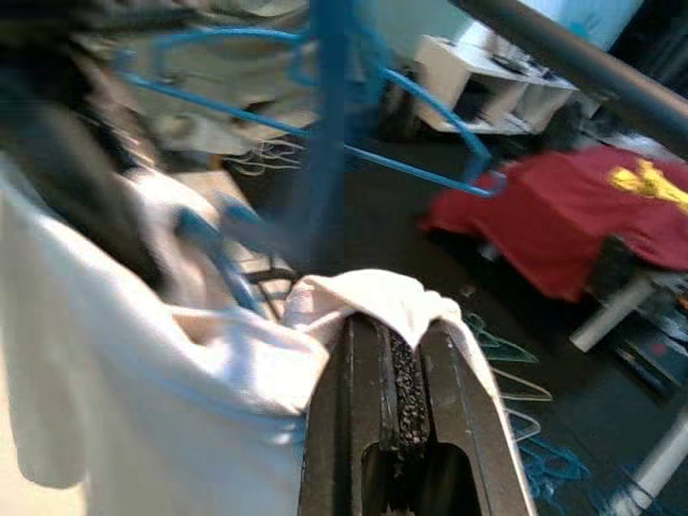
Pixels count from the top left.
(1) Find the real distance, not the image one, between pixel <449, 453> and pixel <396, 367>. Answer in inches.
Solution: 0.7 in.
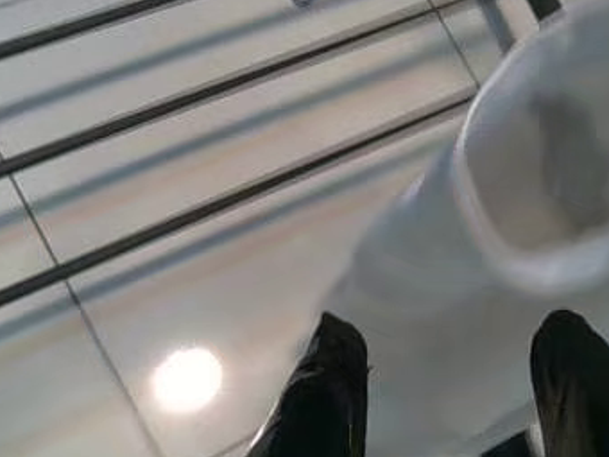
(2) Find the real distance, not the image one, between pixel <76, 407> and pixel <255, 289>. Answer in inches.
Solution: 9.0 in.
